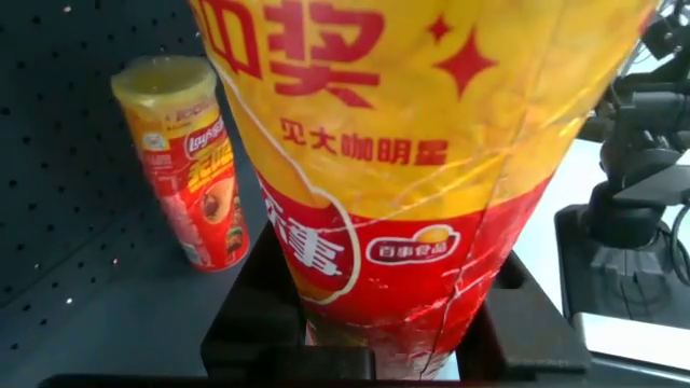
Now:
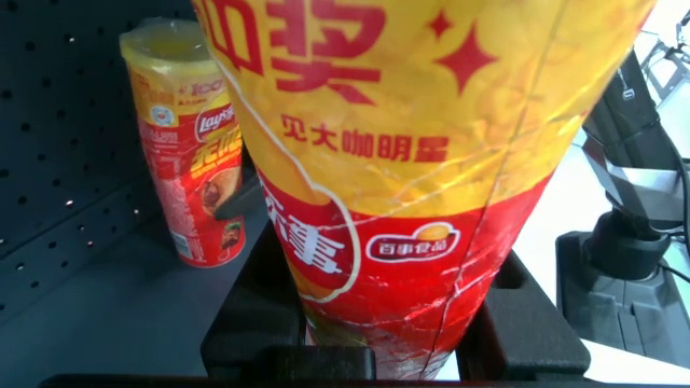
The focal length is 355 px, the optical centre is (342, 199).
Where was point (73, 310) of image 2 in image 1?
[103, 319]
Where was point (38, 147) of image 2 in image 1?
[57, 180]
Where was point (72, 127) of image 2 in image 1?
[84, 160]
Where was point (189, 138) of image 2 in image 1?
[181, 157]
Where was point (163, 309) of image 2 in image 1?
[180, 312]
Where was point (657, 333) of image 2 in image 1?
[659, 296]
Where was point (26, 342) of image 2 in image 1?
[67, 349]
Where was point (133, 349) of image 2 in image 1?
[156, 349]
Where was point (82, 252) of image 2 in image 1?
[107, 269]
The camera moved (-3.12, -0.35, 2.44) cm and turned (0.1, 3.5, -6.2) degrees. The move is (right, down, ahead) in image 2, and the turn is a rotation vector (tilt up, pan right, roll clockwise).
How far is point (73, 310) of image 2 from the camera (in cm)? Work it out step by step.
In image 1: (103, 319)
Lens distortion: small
Corrected for the turn = (103, 319) rotated by (-0.1, -3.5, 6.2) degrees = (58, 296)
Disparity in x = 58 - 73 = -15 px
Pixels from centre = 58 - 342 = -284 px
Depth = (focal length · move right - pixels from centre · move ahead) / disparity = (355 · (-3.12) - (-284) · 2.44) / (-15) = (-1107.6 - (-692.96)) / (-15) = -414.64 / (-15) = 27.6 cm
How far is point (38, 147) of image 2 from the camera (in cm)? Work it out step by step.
In image 1: (57, 180)
Lens distortion: small
Corrected for the turn = (57, 180) rotated by (-0.1, -3.5, 6.2) degrees = (24, 146)
Disparity in x = 24 - 38 = -14 px
Pixels from centre = 24 - 342 = -318 px
Depth = (focal length · move right - pixels from centre · move ahead) / disparity = (355 · (-3.12) - (-318) · 2.44) / (-14) = (-1107.6 - (-775.92)) / (-14) = -331.68 / (-14) = 23.7 cm
